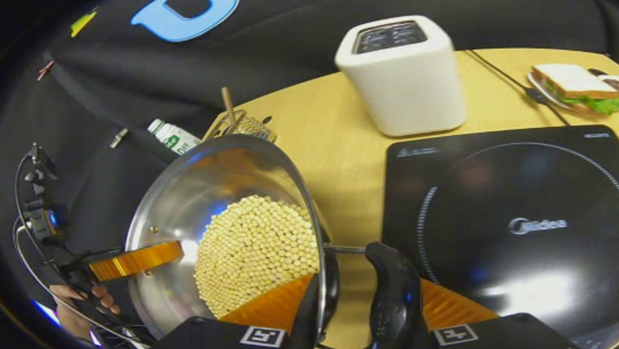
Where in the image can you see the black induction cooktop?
(525, 226)

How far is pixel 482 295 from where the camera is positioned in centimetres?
11.4

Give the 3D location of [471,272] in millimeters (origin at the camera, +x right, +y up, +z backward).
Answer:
(120, -83, -131)

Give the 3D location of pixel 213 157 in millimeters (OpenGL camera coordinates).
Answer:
(-98, 21, -221)

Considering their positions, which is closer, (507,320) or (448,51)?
(507,320)

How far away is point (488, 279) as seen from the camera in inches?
4.67

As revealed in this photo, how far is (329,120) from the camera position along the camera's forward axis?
1.344 ft

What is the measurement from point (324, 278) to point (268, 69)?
70.0 centimetres

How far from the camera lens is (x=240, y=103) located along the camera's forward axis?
78.7cm

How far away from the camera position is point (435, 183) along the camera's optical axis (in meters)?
0.20

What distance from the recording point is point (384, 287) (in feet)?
0.30

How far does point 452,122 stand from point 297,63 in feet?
1.69

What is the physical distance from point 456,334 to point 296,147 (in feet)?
1.28

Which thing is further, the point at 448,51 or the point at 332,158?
the point at 332,158

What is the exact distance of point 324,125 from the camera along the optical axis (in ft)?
1.34

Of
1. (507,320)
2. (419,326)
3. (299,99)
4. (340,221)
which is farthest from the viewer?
(299,99)

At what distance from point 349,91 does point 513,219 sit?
1.280ft

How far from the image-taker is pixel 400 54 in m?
0.18
